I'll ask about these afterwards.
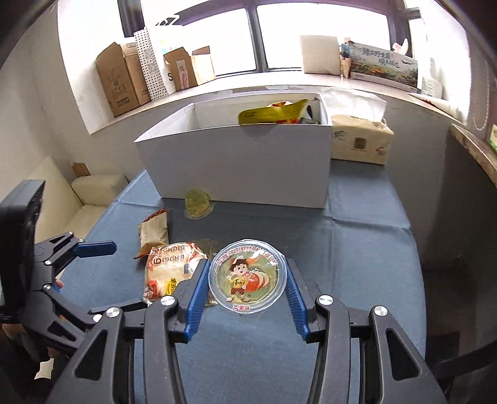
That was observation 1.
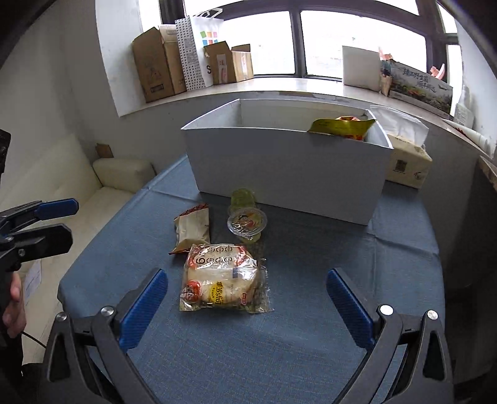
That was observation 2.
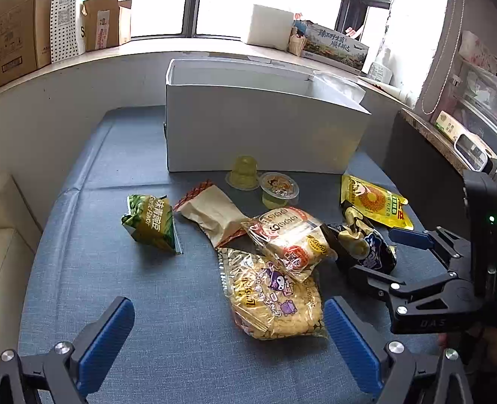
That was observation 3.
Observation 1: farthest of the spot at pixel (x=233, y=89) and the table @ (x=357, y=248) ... The spot at pixel (x=233, y=89).
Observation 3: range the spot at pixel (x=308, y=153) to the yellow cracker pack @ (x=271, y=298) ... 22.8cm.
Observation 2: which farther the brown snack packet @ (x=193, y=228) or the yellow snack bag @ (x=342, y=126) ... The brown snack packet.
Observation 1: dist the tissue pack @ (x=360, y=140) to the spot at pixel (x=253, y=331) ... 34.4cm.
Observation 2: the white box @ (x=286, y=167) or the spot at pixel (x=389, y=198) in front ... The white box @ (x=286, y=167).
